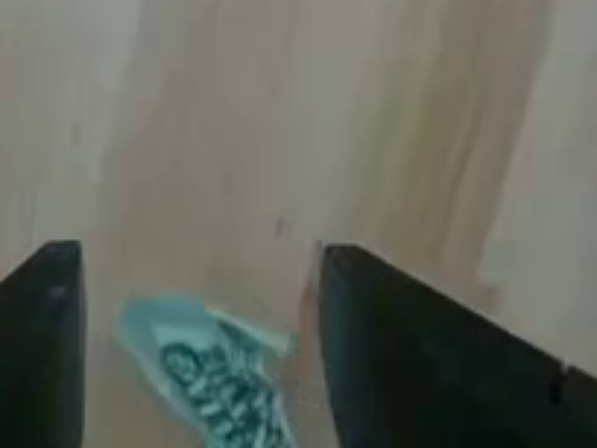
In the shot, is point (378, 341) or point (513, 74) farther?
point (513, 74)

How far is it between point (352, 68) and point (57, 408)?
4.54 inches

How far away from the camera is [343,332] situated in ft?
0.332

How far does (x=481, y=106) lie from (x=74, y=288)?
11.9 centimetres

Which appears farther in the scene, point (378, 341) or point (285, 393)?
point (285, 393)

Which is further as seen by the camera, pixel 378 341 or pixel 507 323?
pixel 507 323

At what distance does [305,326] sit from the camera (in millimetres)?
189

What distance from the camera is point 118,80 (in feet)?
0.557

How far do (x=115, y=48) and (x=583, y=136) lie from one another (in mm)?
95

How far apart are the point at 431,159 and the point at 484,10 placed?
31 mm

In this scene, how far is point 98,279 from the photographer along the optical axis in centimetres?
17.4

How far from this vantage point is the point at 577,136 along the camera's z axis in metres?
0.201

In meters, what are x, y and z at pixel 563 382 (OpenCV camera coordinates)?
(0.020, 0.012, 0.079)

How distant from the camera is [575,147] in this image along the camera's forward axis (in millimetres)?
201

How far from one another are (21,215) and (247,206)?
0.042 metres

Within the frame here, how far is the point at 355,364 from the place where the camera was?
98mm

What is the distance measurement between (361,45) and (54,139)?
0.061 m

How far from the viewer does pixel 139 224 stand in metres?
0.175

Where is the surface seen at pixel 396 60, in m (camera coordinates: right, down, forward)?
(0.018, -0.032, 0.186)

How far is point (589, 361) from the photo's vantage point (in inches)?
8.22

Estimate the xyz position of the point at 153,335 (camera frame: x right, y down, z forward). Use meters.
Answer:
(-0.027, 0.021, 0.178)
